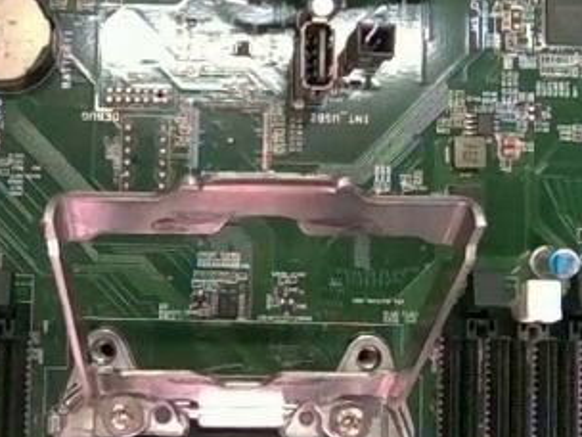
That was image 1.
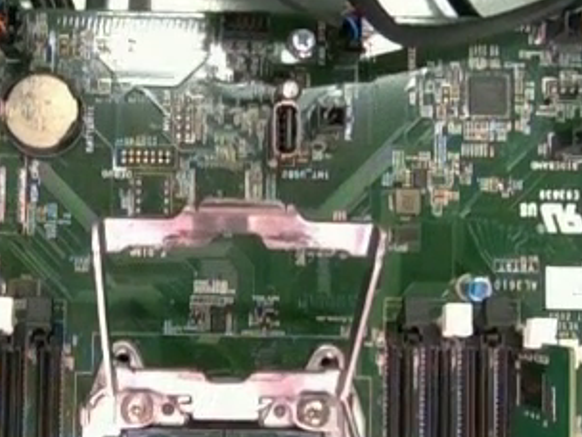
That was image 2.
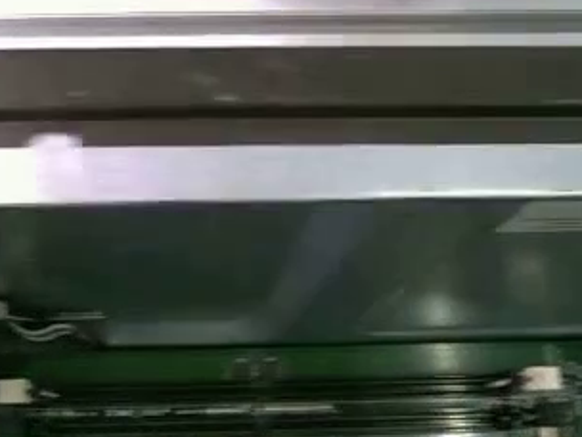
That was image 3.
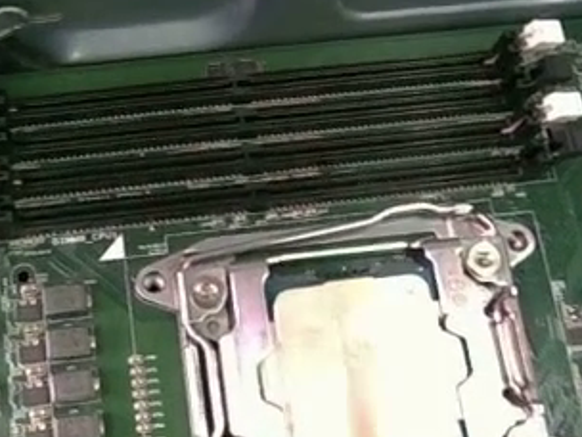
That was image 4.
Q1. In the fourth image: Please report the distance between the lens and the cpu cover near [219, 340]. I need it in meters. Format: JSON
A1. {"value_m": 0.18}

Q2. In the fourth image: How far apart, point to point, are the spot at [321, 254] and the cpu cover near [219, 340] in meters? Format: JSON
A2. {"value_m": 0.03}

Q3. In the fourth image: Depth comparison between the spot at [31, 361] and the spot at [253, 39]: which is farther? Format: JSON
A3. {"value": "spot at [253, 39]"}

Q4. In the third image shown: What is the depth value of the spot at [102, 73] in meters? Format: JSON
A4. {"value_m": 0.08}

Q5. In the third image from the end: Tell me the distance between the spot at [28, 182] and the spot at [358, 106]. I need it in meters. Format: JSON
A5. {"value_m": 0.09}

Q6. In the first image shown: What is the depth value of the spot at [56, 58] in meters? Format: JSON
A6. {"value_m": 0.16}

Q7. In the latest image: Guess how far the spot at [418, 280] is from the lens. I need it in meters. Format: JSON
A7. {"value_m": 0.19}

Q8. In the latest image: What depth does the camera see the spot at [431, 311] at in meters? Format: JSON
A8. {"value_m": 0.19}

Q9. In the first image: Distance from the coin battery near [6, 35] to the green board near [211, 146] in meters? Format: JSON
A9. {"value_m": 0.05}

